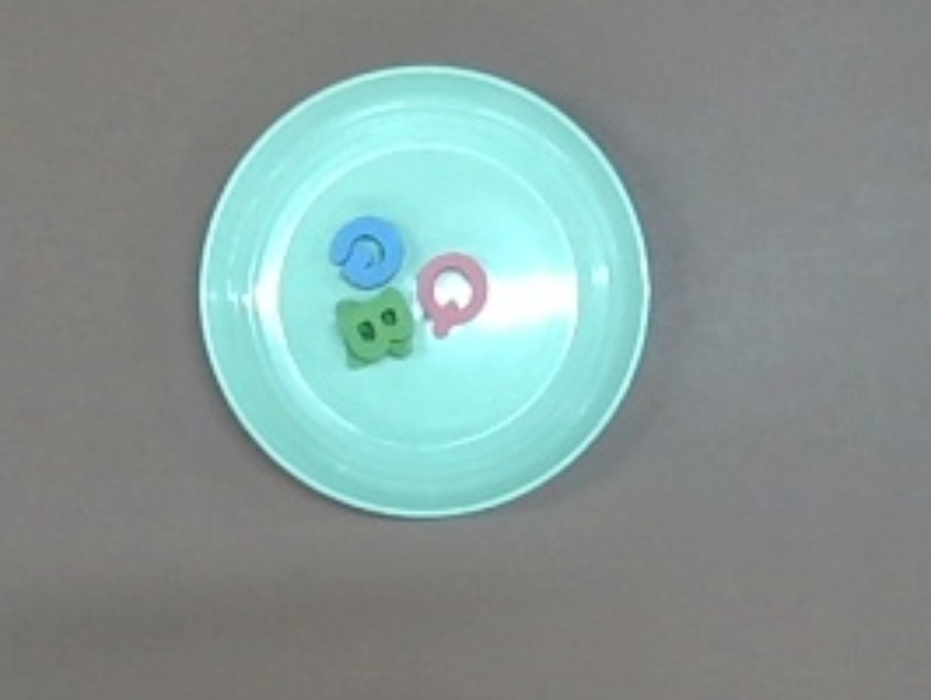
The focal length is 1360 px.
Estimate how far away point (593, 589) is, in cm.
62.3
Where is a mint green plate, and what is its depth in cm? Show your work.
Location: (456, 425)
Edge pixels: (423, 68), (423, 516)
Span in the image = 516 − 68 = 448 px
Real span ≈ 19.8 cm
Depth = focal length × real span / span in the image = 1360 × 19.8 / 448 = 60.1 cm
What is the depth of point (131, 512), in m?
0.625
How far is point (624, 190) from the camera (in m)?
0.596
